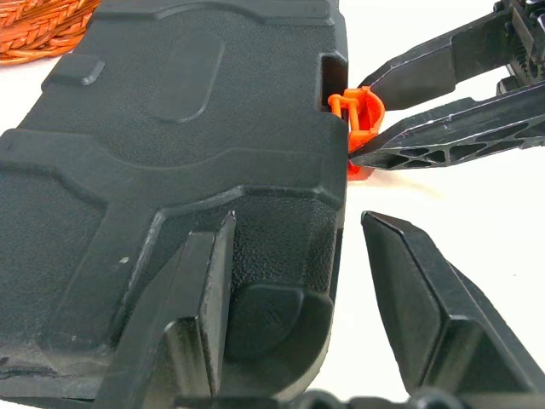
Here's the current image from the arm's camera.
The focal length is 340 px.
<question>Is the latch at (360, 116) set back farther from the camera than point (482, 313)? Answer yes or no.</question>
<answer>Yes</answer>
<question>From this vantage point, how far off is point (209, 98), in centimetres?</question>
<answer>13.7 centimetres</answer>
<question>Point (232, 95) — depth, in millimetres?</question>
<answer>138 millimetres</answer>
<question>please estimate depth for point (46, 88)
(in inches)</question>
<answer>5.8 inches</answer>
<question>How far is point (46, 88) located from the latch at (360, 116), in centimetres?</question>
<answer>14.2 centimetres</answer>
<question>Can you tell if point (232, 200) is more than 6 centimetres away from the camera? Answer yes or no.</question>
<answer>Yes</answer>
